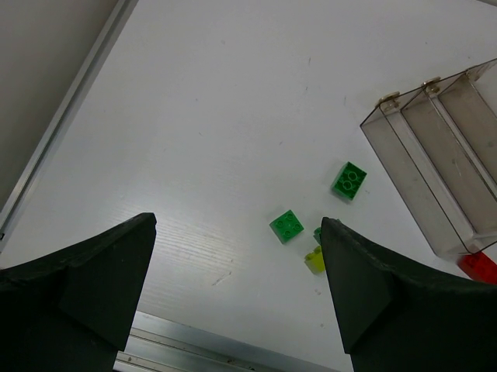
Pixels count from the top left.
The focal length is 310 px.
The TCP must translate sideways to align with the yellow-green lego near column 314, row 261, by 9 centimetres to the right.
The fingertips would draw level with the yellow-green lego near column 314, row 261 after a forward move of 9 centimetres.
The axial distance from the jaws to the green lego near column 285, row 226 is 13 centimetres.
To line up with the green lego near column 285, row 226, the gripper must shift right.
